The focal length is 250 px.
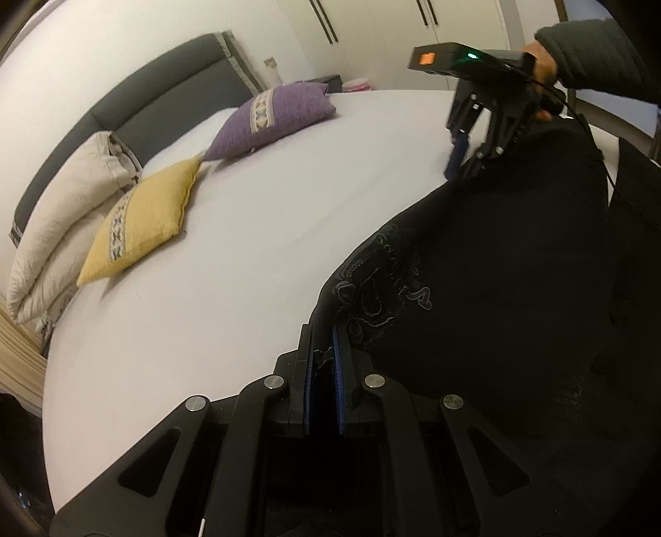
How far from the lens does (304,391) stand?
0.242 ft

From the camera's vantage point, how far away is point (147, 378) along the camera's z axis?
29.5 cm

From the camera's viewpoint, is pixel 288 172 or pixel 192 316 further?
pixel 288 172

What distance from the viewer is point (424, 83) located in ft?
4.11

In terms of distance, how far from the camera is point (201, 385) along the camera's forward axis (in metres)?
0.26

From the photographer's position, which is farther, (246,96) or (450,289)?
(246,96)

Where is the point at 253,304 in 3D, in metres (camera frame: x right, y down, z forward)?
(-0.090, 0.038, 0.307)

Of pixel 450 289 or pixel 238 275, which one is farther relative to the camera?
pixel 238 275

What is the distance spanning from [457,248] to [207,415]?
0.24 metres

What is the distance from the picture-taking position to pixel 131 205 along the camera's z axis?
1.765ft

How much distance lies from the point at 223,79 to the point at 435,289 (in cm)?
207.4

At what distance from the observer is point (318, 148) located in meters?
0.55

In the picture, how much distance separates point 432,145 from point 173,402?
57.2 centimetres

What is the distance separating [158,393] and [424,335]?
339 millimetres

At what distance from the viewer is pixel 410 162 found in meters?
0.38

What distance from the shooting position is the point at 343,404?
7.0cm

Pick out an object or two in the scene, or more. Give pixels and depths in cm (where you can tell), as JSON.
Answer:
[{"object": "purple cushion", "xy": [272, 115], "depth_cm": 66.1}, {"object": "grey headboard", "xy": [136, 95]}, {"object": "white bed", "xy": [247, 247], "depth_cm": 39.0}, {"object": "yellow cushion", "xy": [144, 223], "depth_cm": 51.1}]

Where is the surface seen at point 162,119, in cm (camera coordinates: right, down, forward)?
(-112.6, -106.2, 126.7)
